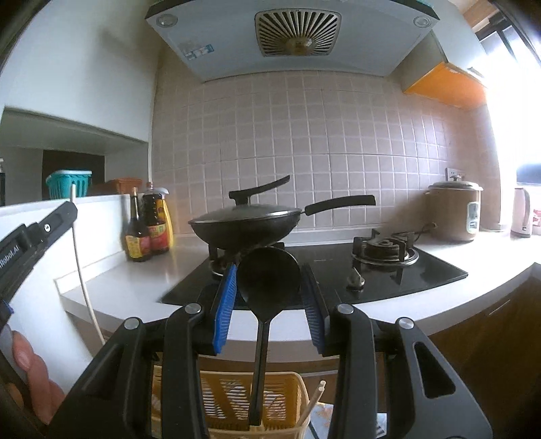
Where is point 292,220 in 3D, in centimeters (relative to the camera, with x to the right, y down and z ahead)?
(5.5, -0.1, 49.9)

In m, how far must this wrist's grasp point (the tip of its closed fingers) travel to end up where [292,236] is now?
0.701

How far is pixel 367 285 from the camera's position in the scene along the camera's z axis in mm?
403

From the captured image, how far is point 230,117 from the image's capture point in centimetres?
79.7

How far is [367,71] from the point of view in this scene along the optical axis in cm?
69.8

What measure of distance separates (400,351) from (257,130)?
0.861m

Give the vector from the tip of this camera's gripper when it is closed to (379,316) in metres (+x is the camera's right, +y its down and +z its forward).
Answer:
(0.183, 0.126, 0.158)

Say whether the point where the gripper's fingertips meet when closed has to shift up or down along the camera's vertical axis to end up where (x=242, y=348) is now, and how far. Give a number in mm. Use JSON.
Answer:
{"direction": "down", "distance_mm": 158}

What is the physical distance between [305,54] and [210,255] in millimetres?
784

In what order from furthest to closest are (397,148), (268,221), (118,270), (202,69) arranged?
(397,148)
(202,69)
(118,270)
(268,221)

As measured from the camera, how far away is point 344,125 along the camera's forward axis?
2.527 feet

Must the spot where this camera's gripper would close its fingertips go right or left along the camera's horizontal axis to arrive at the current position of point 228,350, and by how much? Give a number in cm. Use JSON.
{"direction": "left", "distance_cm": 6.5}

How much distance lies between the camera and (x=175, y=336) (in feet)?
0.197

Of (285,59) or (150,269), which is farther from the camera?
(285,59)

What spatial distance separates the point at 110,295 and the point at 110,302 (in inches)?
1.48

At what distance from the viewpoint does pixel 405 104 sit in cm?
72.3

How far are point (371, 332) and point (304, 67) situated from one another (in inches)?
38.70

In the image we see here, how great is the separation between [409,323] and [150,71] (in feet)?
3.945

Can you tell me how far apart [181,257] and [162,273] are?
0.523 ft

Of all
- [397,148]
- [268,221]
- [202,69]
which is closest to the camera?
[268,221]

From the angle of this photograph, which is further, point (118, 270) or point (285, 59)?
point (285, 59)

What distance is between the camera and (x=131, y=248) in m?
0.624

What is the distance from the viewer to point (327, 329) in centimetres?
7.0

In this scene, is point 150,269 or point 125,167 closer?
point 150,269

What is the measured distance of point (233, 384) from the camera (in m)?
0.168

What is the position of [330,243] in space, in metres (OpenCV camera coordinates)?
(0.227, 0.088, 0.754)

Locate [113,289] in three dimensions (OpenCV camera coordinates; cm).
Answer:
(-41.2, 18.1, 41.0)
